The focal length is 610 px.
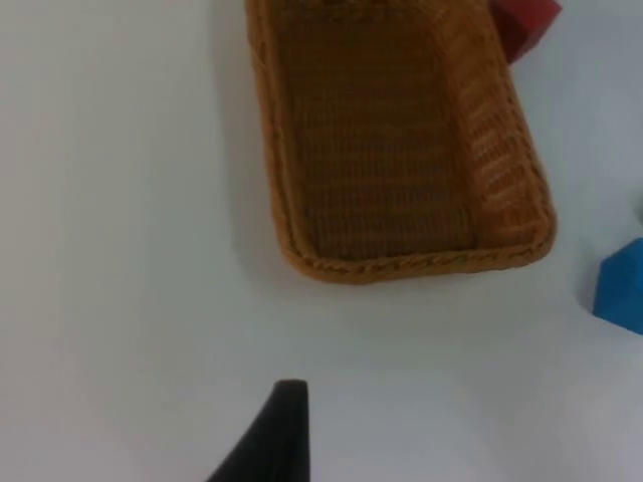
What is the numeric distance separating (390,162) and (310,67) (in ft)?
0.346

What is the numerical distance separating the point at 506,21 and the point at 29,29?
0.393 meters

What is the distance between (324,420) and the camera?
407 mm

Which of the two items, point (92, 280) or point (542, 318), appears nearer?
point (92, 280)

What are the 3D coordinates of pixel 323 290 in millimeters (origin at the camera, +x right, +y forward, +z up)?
(-2, 445, -28)

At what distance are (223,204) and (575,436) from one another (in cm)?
30.1

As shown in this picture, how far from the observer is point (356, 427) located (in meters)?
0.409

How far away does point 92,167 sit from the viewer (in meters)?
0.451

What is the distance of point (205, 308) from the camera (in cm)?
42.3

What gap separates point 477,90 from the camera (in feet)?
1.614

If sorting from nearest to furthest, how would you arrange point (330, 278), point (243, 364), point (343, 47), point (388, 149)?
point (330, 278) < point (243, 364) < point (388, 149) < point (343, 47)

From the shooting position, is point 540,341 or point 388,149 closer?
point 540,341

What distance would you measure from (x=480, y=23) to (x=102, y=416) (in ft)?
1.316

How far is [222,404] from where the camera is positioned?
0.398 meters

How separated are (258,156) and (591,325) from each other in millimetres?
288

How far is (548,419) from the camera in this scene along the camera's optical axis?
1.436 feet

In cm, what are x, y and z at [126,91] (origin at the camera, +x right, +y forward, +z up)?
(-15.5, 48.3, 12.5)

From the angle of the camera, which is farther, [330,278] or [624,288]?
[624,288]

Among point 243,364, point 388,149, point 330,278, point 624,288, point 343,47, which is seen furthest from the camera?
point 343,47

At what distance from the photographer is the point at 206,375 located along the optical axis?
1.327ft

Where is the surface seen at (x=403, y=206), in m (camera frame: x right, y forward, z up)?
(0.060, 0.475, 0.035)

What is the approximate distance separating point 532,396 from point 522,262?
0.334ft

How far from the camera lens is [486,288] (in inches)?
18.57
